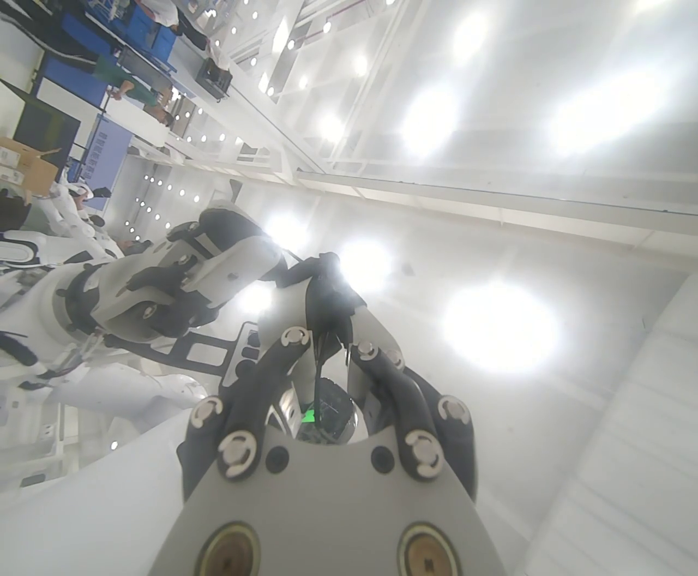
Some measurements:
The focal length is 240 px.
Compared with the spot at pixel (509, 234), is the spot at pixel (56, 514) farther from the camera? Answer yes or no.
no
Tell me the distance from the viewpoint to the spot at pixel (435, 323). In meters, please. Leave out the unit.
4.53
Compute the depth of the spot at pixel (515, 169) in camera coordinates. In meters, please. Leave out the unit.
3.65
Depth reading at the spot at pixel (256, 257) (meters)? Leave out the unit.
0.14
